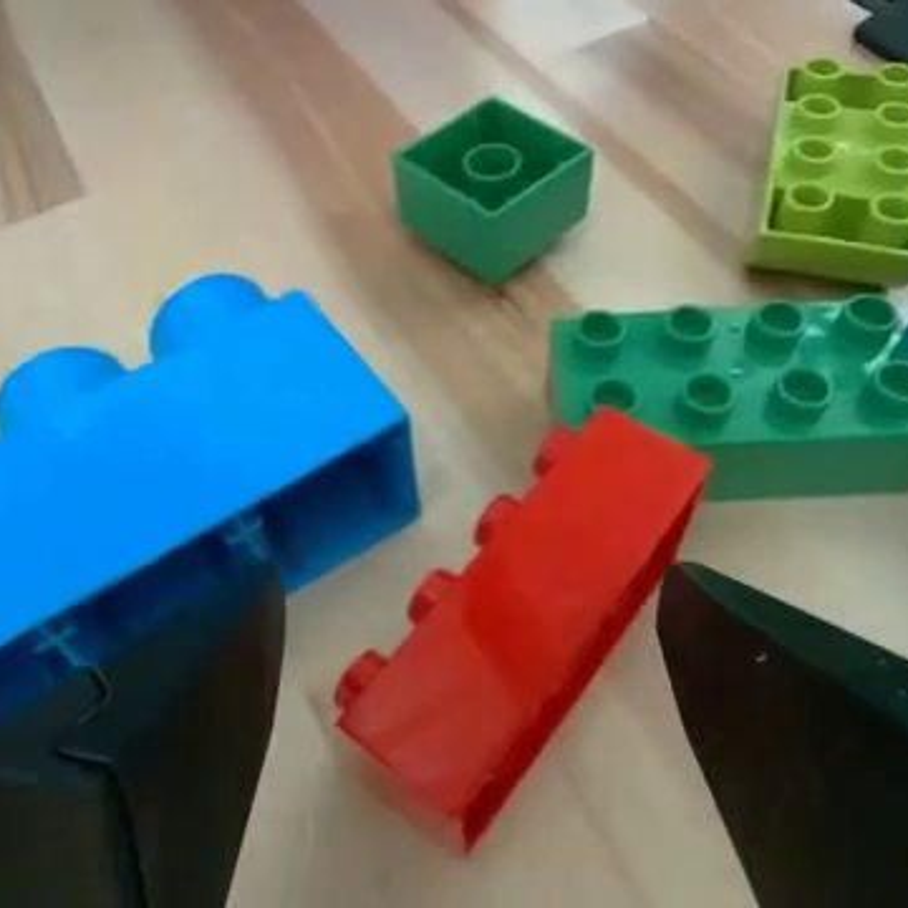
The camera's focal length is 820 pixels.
1. If a robot used the small green cube @ (493, 185)'s position as its estimate of where the lime brick @ (846, 165) is, which way would that estimate be off in the image, right or left?
1) right
2) left
2
2. Scanning the picture left to right like English text, which would you reach first, the small green cube @ (493, 185) or the long blue brick @ (26, 546)?
1) the small green cube
2) the long blue brick
2
3. Suppose the photo is turned upside down. Does the red brick @ (515, 629) end up nearer the top than the small green cube @ (493, 185)?
1) no
2) yes
2
4. Should the operator aim the camera further right or left to push the long blue brick @ (26, 546) out of the frame sooner?
1) left
2) right
2
5. Starting at the middle of the photo, does the path to the green brick @ (742, 392) head away from or towards the left border?
1) towards
2) away from
2
6. If the gripper must avoid moving toward the green brick @ (742, 392), should it shift left or right in the camera image?
1) left
2) right
1
